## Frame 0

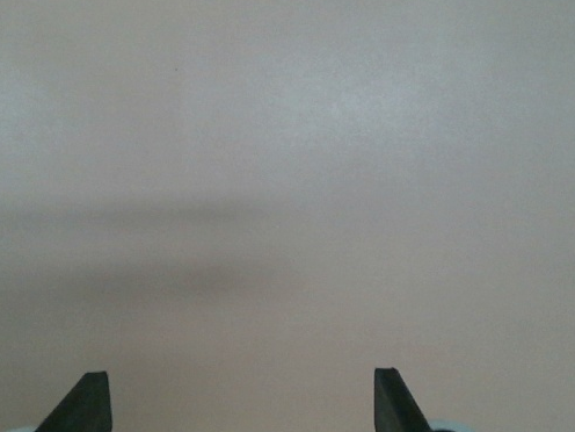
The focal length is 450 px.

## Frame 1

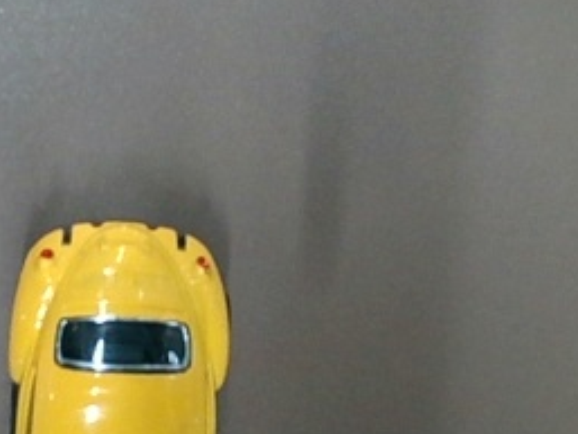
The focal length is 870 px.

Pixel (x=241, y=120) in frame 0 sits 23.3 in from the camera.
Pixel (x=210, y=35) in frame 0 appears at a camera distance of 22.7 in.
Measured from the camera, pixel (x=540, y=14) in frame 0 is 23.0 in away.
